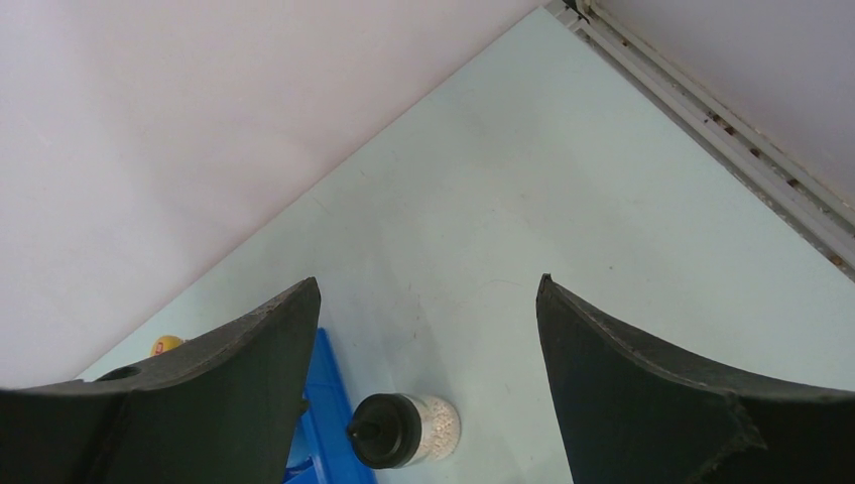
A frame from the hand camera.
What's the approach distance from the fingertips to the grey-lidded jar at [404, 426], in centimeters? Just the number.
2.9
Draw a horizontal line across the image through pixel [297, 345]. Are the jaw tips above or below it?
Above.
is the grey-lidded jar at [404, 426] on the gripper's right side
No.
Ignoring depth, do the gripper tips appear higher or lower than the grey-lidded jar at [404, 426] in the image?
Higher.
